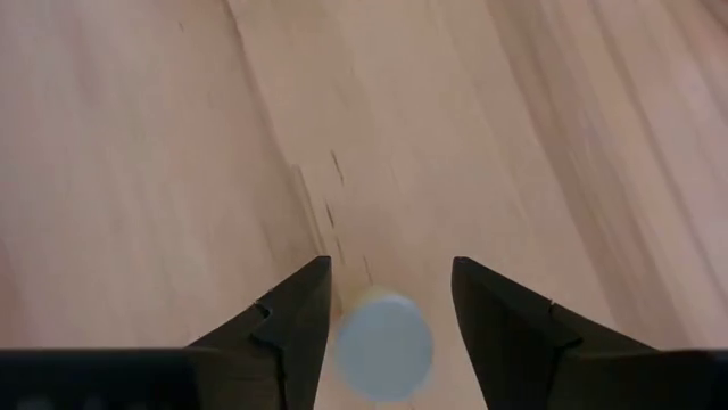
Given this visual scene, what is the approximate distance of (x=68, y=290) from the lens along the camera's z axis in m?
0.16

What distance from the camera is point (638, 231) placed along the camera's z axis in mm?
169

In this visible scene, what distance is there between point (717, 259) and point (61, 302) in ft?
0.97

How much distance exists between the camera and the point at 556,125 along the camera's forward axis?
173 mm

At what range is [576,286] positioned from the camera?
165 millimetres

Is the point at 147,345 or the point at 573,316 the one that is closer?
the point at 573,316

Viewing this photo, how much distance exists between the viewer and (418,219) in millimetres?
167

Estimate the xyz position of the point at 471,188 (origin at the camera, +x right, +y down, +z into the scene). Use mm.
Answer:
(51, -8, 169)

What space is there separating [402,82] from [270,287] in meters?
0.11

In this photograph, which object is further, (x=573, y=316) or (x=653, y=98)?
(x=653, y=98)

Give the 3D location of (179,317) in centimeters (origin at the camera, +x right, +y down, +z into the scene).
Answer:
(-8.0, 4.8, 16.0)

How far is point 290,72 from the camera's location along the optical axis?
174mm

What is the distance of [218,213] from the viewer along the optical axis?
16.6 cm

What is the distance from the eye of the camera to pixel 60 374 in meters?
0.03

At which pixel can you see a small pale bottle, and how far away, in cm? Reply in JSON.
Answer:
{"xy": [385, 344], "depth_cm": 10.0}

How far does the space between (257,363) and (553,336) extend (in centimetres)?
4.8

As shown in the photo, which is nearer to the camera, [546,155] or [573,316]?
[573,316]
